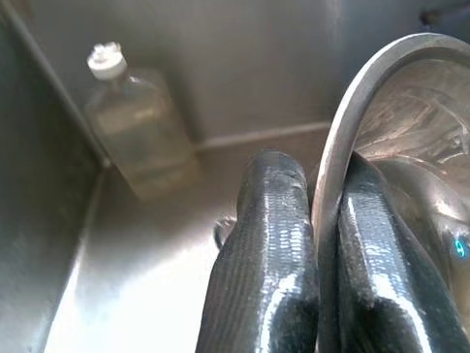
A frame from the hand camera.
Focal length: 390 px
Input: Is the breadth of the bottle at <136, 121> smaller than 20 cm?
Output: yes
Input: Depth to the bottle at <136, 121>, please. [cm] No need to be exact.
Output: 33 cm
